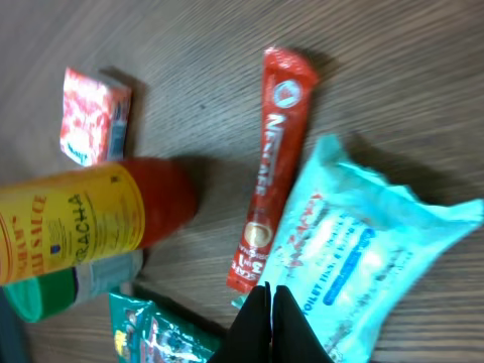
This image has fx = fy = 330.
### Which half of the picture (right or left) would you mask so that the green pouch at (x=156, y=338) stays visible?
Right.

### If the green pouch and the bottle at (x=35, y=227) were both pushed leftward across the camera's view, which of the bottle at (x=35, y=227) or the green pouch would be in the lead?
The bottle.

### Pulled directly away from the camera, would the green pouch lead the way ahead of the bottle at (x=35, y=227)?
Yes.

### Answer true or false: in the wrist camera view, the gripper is to the right of the bottle at (x=35, y=227).
True.

